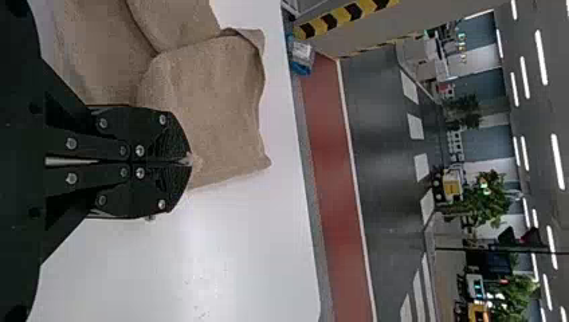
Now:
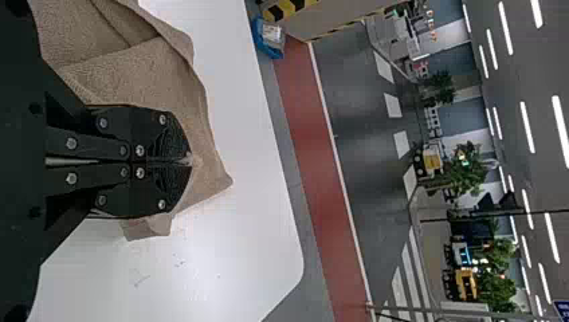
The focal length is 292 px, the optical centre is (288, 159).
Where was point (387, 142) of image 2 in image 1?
[406, 164]
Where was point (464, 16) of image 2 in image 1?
[497, 41]
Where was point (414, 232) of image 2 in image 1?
[427, 259]
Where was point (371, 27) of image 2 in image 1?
[400, 46]
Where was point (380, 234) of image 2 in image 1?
[392, 258]
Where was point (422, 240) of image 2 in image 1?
[435, 269]
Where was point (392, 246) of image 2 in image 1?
[403, 271]
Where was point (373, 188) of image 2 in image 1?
[389, 210]
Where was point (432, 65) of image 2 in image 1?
[460, 88]
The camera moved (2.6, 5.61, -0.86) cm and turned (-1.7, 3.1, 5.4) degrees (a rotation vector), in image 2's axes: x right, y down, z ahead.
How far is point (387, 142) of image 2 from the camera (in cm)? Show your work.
Same point in image 1: (406, 164)
Lens distortion: small
Corrected for the turn = (406, 164) rotated by (1.7, -3.1, -5.4) degrees = (388, 145)
Shift in y = 145 − 142 = 3 px, too small to triangulate
Depth by eye ≈ 564.3 cm
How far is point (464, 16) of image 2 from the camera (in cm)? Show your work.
Same point in image 1: (497, 41)
Lens distortion: small
Corrected for the turn = (497, 41) rotated by (1.7, -3.1, -5.4) degrees = (465, 17)
Shift in x = 465 − 464 = 1 px, too small to triangulate
Depth by eye ≈ 1180.4 cm
